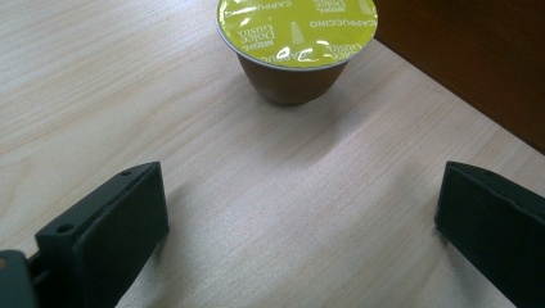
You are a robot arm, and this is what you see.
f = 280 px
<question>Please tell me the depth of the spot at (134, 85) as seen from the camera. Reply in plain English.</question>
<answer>Estimated at 12.8 cm.</answer>
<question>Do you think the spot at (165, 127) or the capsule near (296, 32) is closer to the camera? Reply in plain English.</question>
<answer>The capsule near (296, 32).</answer>
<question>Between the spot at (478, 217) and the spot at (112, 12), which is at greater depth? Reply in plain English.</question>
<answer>the spot at (112, 12)</answer>
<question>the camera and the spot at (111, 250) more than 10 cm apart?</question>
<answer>no</answer>
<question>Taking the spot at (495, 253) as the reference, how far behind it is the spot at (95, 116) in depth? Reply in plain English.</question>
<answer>Approximately 5.3 cm.</answer>
